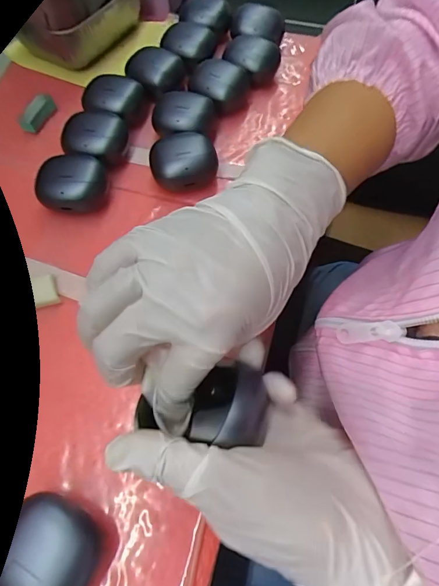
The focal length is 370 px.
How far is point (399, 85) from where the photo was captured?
0.728 feet

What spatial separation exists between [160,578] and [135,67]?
405mm

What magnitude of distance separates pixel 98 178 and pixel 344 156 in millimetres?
190

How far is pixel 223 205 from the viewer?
0.187 metres

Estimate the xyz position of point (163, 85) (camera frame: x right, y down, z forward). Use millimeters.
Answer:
(-54, -198, 353)

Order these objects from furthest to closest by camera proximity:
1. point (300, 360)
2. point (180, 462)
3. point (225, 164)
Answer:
point (225, 164) > point (300, 360) > point (180, 462)

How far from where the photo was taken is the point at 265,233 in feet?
0.587

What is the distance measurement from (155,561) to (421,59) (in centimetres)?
32.2

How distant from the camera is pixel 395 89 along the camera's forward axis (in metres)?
0.222

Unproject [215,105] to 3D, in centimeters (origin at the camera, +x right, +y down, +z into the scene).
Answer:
(-0.4, -17.5, 34.4)

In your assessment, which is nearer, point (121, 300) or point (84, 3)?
point (121, 300)

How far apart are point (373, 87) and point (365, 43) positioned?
0.026 meters

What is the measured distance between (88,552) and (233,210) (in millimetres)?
194

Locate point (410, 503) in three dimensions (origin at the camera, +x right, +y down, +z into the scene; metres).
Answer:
(0.067, 0.074, 0.129)

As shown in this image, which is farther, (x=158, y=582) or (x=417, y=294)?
(x=158, y=582)

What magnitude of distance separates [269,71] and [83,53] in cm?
19.3

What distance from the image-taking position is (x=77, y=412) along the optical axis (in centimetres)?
24.3

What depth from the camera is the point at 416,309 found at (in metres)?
0.167

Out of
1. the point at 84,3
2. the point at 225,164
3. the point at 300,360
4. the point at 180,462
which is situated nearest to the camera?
the point at 180,462

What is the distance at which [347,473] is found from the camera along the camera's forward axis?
0.480ft

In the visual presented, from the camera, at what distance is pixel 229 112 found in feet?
1.154

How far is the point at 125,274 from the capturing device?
0.537ft

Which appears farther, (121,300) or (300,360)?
(300,360)
